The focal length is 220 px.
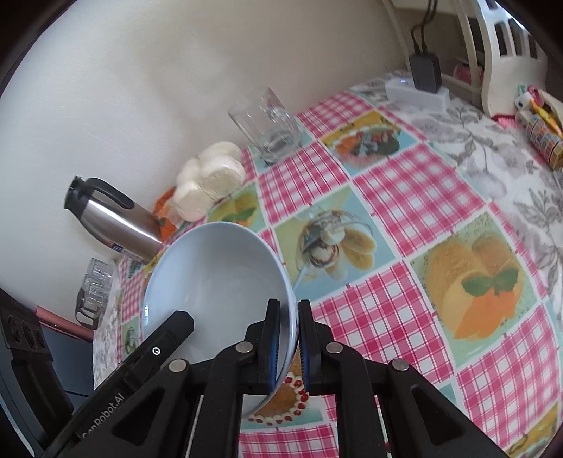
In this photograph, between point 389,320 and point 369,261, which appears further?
point 369,261

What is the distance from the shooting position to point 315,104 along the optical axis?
1.377ft

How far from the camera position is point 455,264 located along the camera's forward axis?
0.16 m

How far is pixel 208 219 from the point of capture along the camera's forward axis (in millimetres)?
380

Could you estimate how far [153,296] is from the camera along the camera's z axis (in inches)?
5.22

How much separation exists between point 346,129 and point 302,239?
0.21 m

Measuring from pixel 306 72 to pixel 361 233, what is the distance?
392 millimetres

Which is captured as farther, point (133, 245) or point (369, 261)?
point (133, 245)

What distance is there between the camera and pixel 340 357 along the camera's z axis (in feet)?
0.22

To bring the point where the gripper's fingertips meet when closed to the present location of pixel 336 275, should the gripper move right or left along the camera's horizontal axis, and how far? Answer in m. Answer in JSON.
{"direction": "right", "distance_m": 0.052}

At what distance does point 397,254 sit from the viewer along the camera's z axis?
0.19 metres

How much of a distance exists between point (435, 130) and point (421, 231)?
0.580ft

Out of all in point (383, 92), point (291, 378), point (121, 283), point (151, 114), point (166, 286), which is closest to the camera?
point (166, 286)

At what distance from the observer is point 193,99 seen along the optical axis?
0.35m

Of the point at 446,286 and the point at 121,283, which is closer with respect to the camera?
the point at 446,286

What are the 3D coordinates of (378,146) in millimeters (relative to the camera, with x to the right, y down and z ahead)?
(129, -142, 258)

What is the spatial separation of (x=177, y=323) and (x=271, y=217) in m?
0.21

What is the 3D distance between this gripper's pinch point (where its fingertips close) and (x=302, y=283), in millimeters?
109

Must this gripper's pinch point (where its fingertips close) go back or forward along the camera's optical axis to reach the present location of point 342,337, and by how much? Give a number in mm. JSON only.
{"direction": "forward", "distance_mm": 60}

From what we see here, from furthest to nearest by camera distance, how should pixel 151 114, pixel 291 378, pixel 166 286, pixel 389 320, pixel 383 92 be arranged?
pixel 151 114
pixel 383 92
pixel 291 378
pixel 389 320
pixel 166 286

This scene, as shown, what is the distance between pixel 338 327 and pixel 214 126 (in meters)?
0.47

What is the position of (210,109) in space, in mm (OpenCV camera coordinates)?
(-165, -304, 383)

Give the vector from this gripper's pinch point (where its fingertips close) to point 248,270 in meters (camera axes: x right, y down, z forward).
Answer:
(-0.024, -0.023, 0.007)

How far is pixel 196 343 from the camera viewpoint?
13.9cm

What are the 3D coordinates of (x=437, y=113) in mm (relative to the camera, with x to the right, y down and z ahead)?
(242, -213, 229)

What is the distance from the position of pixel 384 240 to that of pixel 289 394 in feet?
0.62

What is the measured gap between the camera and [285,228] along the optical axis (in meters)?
0.28
